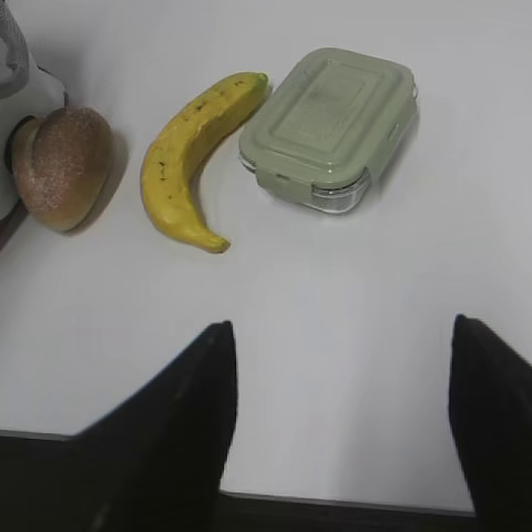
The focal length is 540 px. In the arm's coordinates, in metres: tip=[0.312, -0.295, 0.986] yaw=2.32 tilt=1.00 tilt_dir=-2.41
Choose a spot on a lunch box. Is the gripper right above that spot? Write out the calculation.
Lunch box: pixel (328, 129)
Spot straight below the gripper: (326, 503)
Offset right in the image ≈ 0.002 m
Offset up in the image ≈ 0.241 m
Image right, in the arm's axes = (cos(yaw), sin(yaw)) = (cos(2.32), sin(2.32)) = (-0.681, 0.732)
Image up, in the arm's axes = (-sin(yaw), cos(yaw)) = (-0.732, -0.681)
Move = offset right · image right + offset up · image up = 0.002 · (-0.681, 0.732) + 0.241 · (-0.732, -0.681) = (-0.178, -0.163) m
Goal = tip + move = (0.312, -0.295) + (-0.178, -0.163) = (0.134, -0.458) m
Length of the move = √((-0.178)² + (-0.163)²) = 0.241 m
Lined up (within 0.02 m)? 0.241 ≥ 0.02, so no
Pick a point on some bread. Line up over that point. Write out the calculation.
Bread: pixel (59, 165)
Spot straight below the gripper: (326, 503)
Offset right in the image ≈ -0.191 m
Offset up in the image ≈ 0.222 m
Image right, in the arm's axes = (cos(yaw), sin(yaw)) = (cos(2.32), sin(2.32)) = (-0.681, 0.732)
Image up, in the arm's axes = (-sin(yaw), cos(yaw)) = (-0.732, -0.681)
Move = offset right · image right + offset up · image up = -0.191 · (-0.681, 0.732) + 0.222 · (-0.732, -0.681) = (-0.032, -0.291) m
Goal = tip + move = (0.312, -0.295) + (-0.032, -0.291) = (0.280, -0.586) m
Length of the move = √((-0.032)² + (-0.291)²) = 0.293 m
Lined up already (within 0.02 m)? 0.293 ≥ 0.02, so no
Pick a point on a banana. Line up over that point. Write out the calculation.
Banana: pixel (190, 161)
Spot straight below the gripper: (326, 503)
Offset right in the image ≈ -0.109 m
Offset up in the image ≈ 0.253 m
Image right, in the arm's axes = (cos(yaw), sin(yaw)) = (cos(2.32), sin(2.32)) = (-0.681, 0.732)
Image up, in the arm's axes = (-sin(yaw), cos(yaw)) = (-0.732, -0.681)
Move = offset right · image right + offset up · image up = -0.109 · (-0.681, 0.732) + 0.253 · (-0.732, -0.681) = (-0.111, -0.252) m
Goal = tip + move = (0.312, -0.295) + (-0.111, -0.252) = (0.201, -0.547) m
Length of the move = √((-0.111)² + (-0.252)²) = 0.275 m
Lined up already (within 0.02 m)? 0.275 ≥ 0.02, so no
